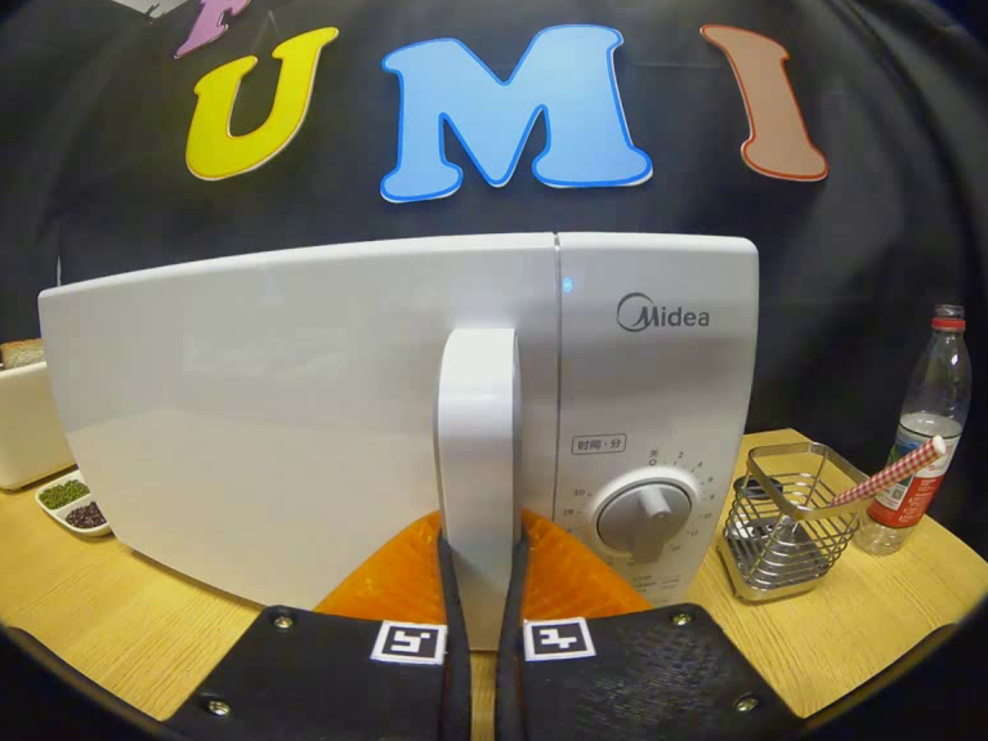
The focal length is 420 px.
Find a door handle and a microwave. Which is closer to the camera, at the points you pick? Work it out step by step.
Door handle: pixel (478, 443), depth ≈ 10.4 cm
Microwave: pixel (407, 405), depth ≈ 13.0 cm
Comparison: 10.4 < 13.0
Answer: door handle
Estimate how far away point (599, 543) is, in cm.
13.3
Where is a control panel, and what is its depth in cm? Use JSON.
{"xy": [658, 431], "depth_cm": 12.8}
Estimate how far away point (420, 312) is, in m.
0.124
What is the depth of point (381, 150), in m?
0.467
